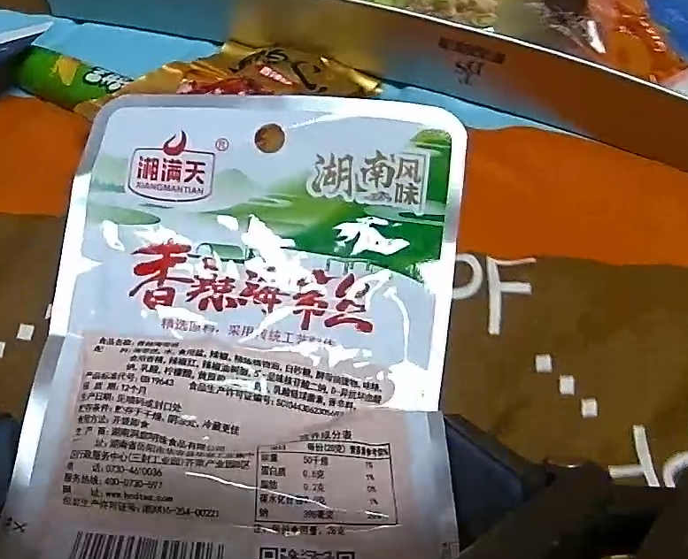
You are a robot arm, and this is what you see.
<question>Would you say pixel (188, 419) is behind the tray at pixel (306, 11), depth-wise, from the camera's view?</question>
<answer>no</answer>
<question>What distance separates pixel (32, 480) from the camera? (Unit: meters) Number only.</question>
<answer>0.107</answer>
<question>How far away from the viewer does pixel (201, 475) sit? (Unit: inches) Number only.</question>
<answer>4.8</answer>
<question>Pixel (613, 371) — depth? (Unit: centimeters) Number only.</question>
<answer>16.5</answer>
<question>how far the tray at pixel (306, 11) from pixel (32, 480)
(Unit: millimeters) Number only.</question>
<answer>185</answer>
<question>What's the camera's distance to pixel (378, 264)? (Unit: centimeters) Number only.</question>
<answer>14.7</answer>
